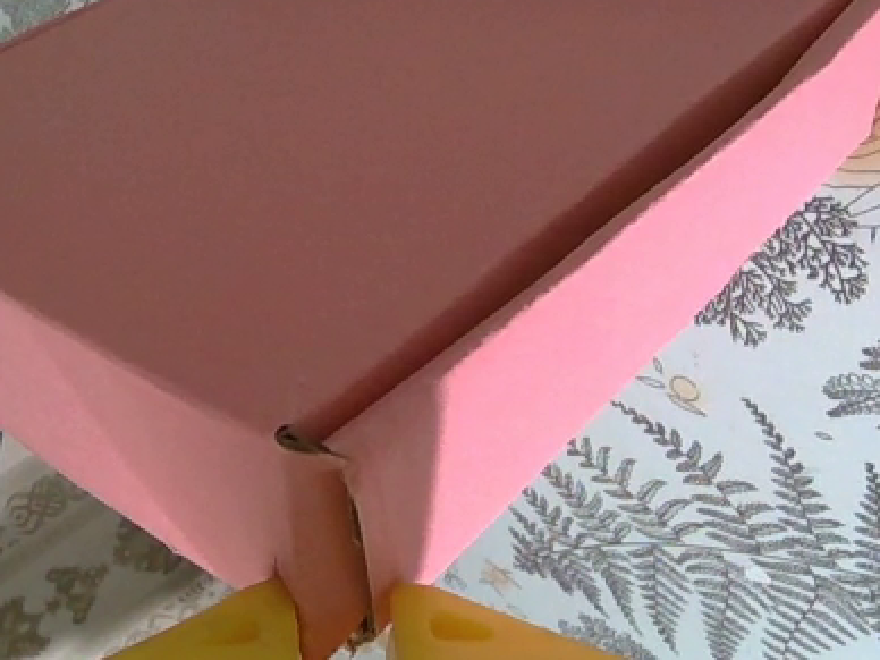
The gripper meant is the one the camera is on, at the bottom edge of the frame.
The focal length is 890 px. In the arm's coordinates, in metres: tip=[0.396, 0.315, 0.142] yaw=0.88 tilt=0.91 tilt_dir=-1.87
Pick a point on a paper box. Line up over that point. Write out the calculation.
Paper box: pixel (393, 214)
Going straight down, the gripper lands at: (492, 509)
Offset right in the picture ≈ -0.032 m
Offset up in the picture ≈ 0.019 m
Picture right, in the arm's axes = (cos(yaw), sin(yaw)) = (cos(0.88), sin(0.88)) = (0.637, 0.771)
Picture up, in the arm's axes = (-sin(yaw), cos(yaw)) = (-0.771, 0.637)
Move = offset right * picture right + offset up * picture up = -0.032 * (0.637, 0.771) + 0.019 * (-0.771, 0.637) = (-0.035, -0.013) m
Goal = tip + move = (0.396, 0.315) + (-0.035, -0.013) = (0.361, 0.302) m
Distance to move = sqrt((-0.035)^2 + (-0.013)^2) = 0.037 m
Lined up before the move (within 0.02 m)? 0.037 >= 0.02, so no
